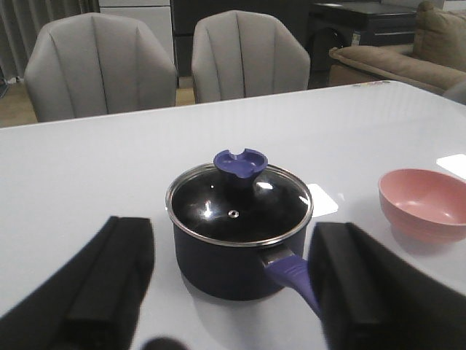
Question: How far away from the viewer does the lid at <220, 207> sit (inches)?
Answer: The lid at <220, 207> sits about 15.5 in away.

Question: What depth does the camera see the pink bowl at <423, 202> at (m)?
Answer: About 0.534 m from the camera.

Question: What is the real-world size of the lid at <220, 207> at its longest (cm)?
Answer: Approximately 17.1 cm.

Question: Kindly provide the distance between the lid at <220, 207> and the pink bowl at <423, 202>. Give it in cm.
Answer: Approximately 32.7 cm.

